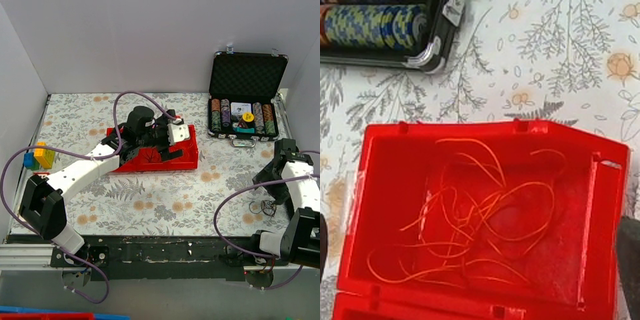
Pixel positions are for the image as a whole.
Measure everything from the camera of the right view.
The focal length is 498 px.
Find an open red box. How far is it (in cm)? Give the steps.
Position in the image: (366, 228)
Opposite edges: (336, 286), (614, 310)
Size in pixels = √((614 - 336)² + (310 - 286)²) = 279 px
Real size ≈ 18.2 cm
Distance = focal length · real size / size in pixels = 498 · 18.2 / 279 = 32.5 cm
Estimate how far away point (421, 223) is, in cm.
40.7
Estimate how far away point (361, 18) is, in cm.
43.3
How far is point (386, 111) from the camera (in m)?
0.459
